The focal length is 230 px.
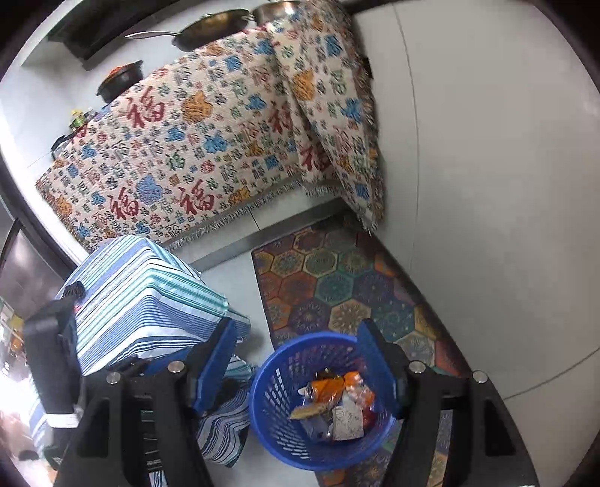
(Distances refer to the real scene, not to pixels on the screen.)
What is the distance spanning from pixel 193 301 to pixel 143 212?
475mm

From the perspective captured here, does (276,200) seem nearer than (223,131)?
No

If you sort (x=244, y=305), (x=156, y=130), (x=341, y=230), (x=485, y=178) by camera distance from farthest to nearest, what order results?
(x=341, y=230)
(x=244, y=305)
(x=156, y=130)
(x=485, y=178)

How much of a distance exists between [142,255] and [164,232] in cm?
41.7

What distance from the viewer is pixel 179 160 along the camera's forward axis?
59.6cm

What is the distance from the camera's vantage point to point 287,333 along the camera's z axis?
0.680 meters

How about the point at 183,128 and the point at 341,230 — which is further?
the point at 341,230

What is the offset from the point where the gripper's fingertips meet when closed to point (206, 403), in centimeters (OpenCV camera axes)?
(-3.5, 1.9, -5.9)

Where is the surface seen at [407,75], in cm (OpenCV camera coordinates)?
(16.3, -26.8, 22.8)

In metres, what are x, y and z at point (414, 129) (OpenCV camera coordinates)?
(0.191, -0.206, 0.292)

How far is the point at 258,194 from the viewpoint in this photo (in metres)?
0.765

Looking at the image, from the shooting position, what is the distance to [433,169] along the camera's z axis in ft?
0.984

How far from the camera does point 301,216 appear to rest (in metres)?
0.916

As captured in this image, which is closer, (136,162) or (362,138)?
(362,138)

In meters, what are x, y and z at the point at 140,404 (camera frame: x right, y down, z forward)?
(-0.057, 0.053, 0.057)

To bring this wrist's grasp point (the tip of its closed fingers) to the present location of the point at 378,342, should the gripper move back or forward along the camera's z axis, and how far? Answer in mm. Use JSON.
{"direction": "back", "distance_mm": 38}

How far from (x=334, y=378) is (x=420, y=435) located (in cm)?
49.3

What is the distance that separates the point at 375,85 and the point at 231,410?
66.2cm

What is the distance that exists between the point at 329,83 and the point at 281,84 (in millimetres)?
246

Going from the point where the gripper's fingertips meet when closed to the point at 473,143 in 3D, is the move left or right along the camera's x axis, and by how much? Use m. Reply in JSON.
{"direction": "right", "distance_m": 0.217}

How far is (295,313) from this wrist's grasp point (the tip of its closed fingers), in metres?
0.606

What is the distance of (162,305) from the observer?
0.311m

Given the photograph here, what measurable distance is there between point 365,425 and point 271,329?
41.2 cm

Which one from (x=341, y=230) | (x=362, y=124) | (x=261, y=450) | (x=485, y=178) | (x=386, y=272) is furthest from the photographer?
(x=341, y=230)

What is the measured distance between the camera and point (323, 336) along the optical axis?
1.252 ft

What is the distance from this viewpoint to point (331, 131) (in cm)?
47.8

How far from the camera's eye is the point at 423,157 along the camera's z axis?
31.1cm
